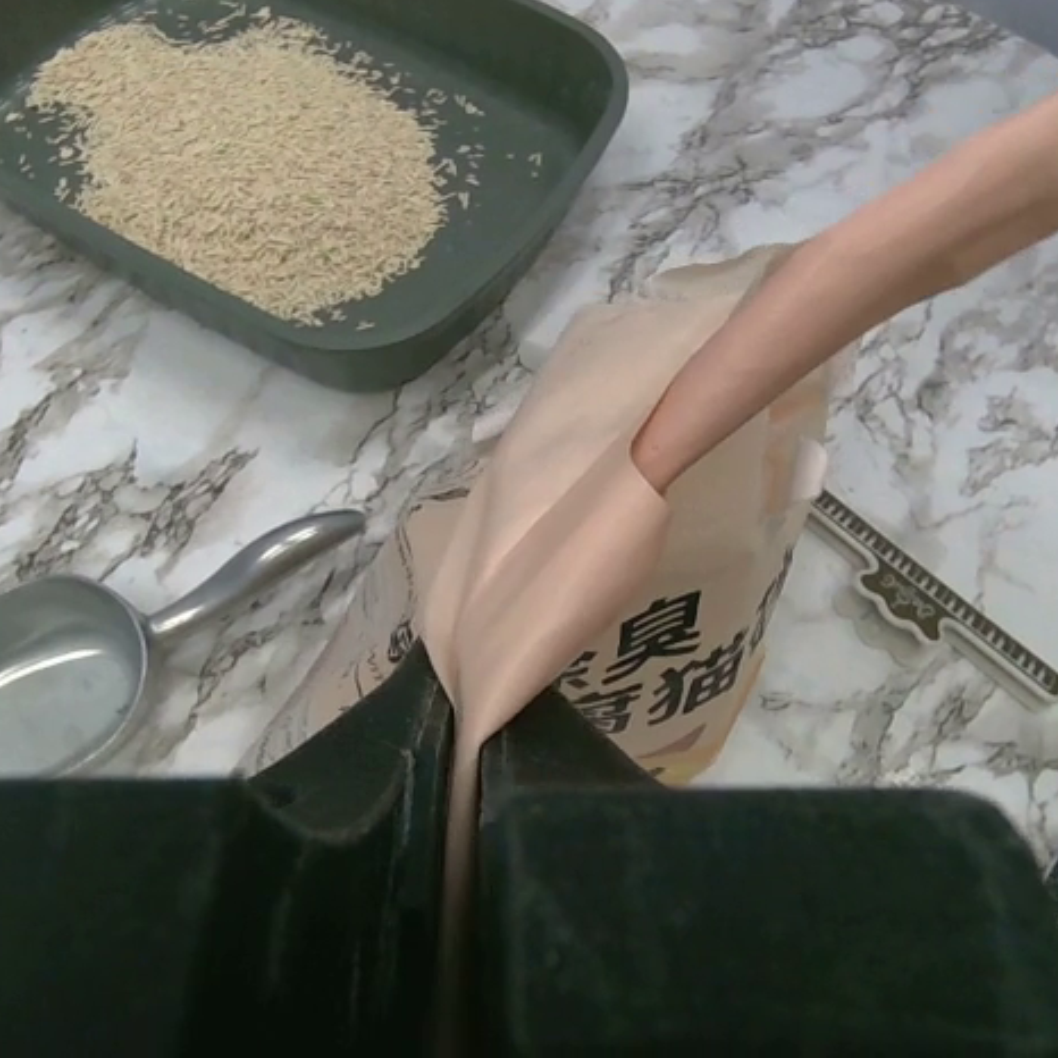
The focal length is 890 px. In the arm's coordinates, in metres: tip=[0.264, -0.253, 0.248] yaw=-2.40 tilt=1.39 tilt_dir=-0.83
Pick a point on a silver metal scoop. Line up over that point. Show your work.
Silver metal scoop: pixel (28, 689)
Spot straight below the gripper: (478, 636)
Gap right in the image ≈ -0.187 m
Gap up in the image ≈ 0.062 m (as if seen from straight overhead; perspective puts the point's pixel below the landing spot)
Image right, in the arm's axes = (cos(yaw), sin(yaw)) = (cos(-2.40), sin(-2.40)) = (-0.737, -0.675)
Image up, in the arm's axes = (-sin(yaw), cos(yaw)) = (0.675, -0.737)
Move = gap right * image right + gap up * image up = -0.187 * (-0.737, -0.675) + 0.062 * (0.675, -0.737) = (0.180, 0.081) m
Target = tip + move = (0.264, -0.253) + (0.180, 0.081) = (0.444, -0.172) m
Length of the move = sqrt(0.180^2 + 0.081^2) = 0.197 m
Lined up before the move (within 0.02 m)? 0.197 >= 0.02, so no
